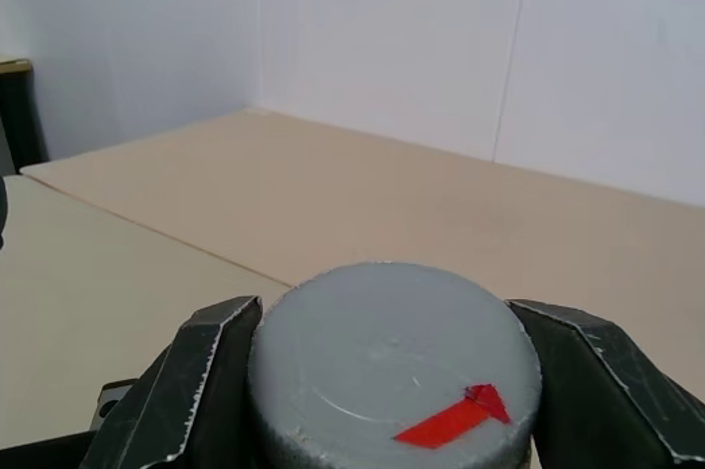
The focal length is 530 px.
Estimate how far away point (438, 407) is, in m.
0.072
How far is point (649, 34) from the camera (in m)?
0.585
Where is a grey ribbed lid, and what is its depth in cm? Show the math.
Pixel: (370, 348)
Edge pixels: (251, 389), (539, 389)
Apparent size = 539 − 251 = 288 px
Real size ≈ 4.2 cm
Distance = focal length × real size ÷ apparent size = 530 × 4.2 ÷ 288 = 7.7 cm
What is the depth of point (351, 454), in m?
0.067
